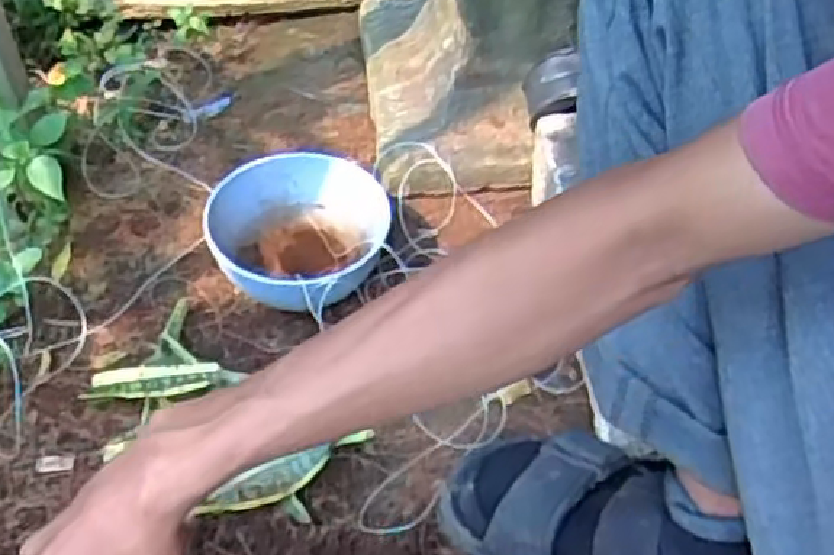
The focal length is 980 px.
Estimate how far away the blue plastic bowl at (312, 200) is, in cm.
79.4
